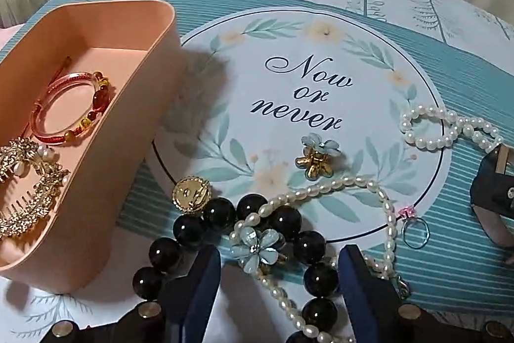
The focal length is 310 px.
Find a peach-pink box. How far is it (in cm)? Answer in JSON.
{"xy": [127, 40], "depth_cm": 18.7}
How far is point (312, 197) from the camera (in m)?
0.151
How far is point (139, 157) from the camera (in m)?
0.150
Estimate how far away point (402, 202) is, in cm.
15.2
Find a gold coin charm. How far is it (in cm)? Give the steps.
Pixel: (192, 192)
Endpoints: (178, 209), (204, 178)
Size in pixels = √((204 - 178)² + (209 - 178)²) = 40 px
Real size ≈ 1.9 cm
Depth = focal length · real size / size in pixels = 310 · 1.9 / 40 = 14.7 cm
